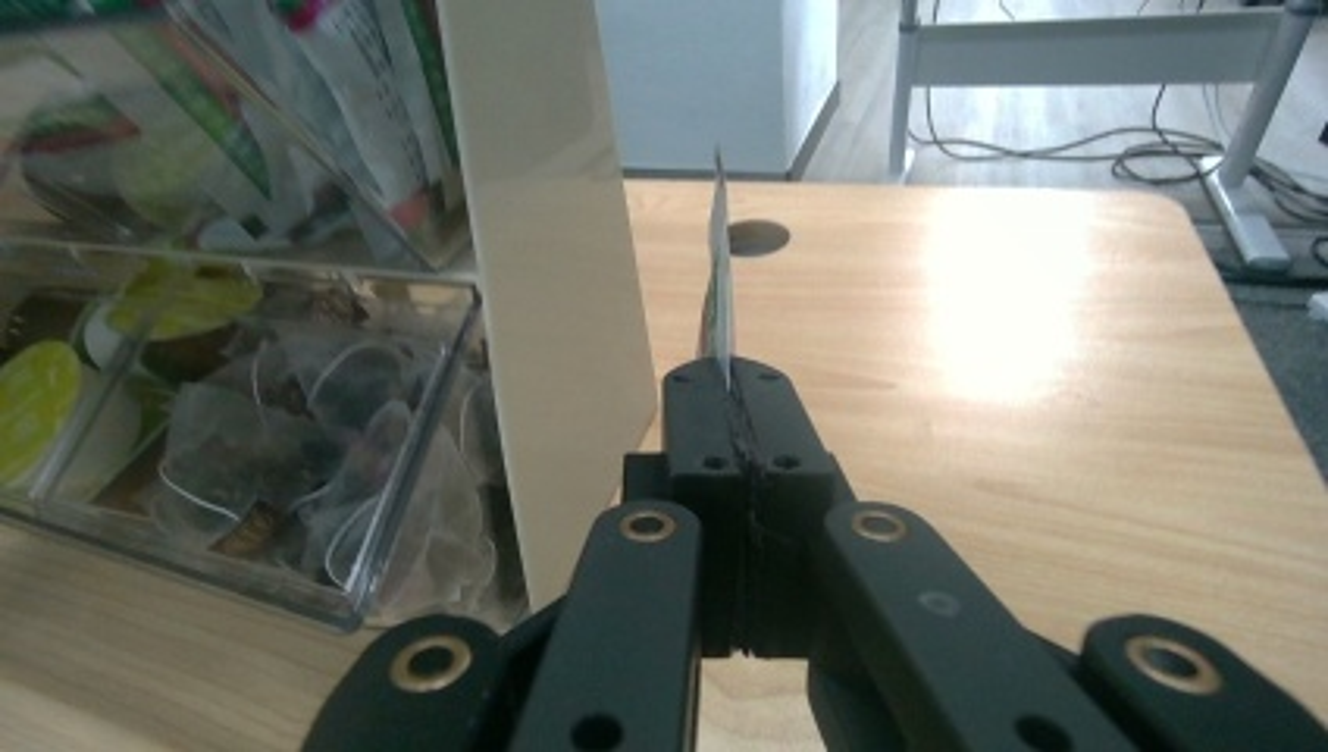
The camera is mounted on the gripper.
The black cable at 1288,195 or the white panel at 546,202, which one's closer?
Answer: white panel
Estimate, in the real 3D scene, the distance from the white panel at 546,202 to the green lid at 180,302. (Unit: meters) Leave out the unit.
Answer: 0.160
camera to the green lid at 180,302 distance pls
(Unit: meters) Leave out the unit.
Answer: 0.259
